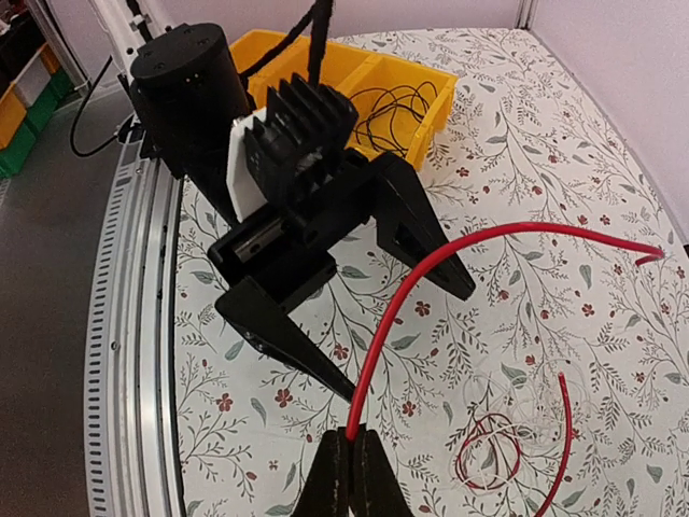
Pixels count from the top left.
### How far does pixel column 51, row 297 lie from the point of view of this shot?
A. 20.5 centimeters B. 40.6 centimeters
B

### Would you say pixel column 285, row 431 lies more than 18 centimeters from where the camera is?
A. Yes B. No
A

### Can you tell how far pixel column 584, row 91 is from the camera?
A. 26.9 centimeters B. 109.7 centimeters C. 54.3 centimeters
C

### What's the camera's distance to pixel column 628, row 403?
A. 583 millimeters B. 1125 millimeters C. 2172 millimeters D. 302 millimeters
D

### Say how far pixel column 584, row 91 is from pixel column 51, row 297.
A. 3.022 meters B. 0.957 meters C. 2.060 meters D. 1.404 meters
B

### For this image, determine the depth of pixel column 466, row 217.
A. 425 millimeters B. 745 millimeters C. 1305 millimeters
A

